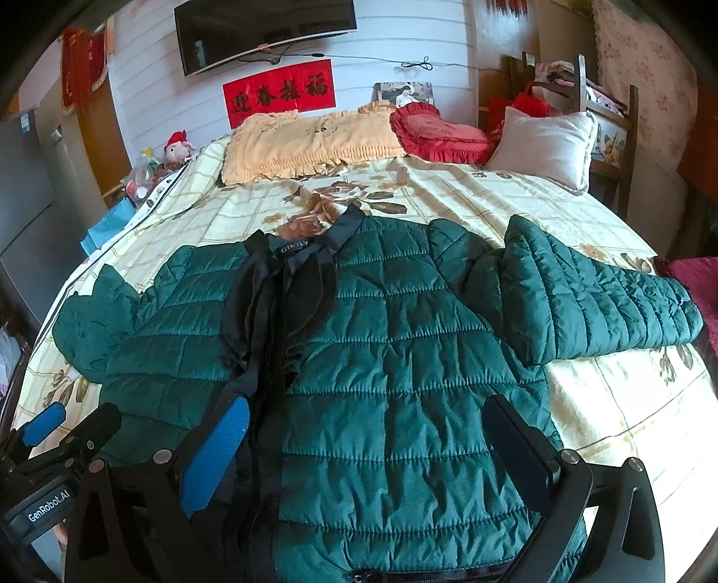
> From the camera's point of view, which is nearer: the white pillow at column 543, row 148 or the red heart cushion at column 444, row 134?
the white pillow
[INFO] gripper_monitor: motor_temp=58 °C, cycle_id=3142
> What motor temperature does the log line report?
The log line reports a motor temperature of 58 °C.
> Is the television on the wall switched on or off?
Off
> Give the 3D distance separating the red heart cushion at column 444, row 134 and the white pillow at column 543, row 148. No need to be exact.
346 mm
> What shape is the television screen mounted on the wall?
A wide rectangle
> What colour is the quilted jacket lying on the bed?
The quilted jacket is dark green.
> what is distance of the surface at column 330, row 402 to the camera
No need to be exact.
192 mm
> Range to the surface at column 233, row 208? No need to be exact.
548 mm
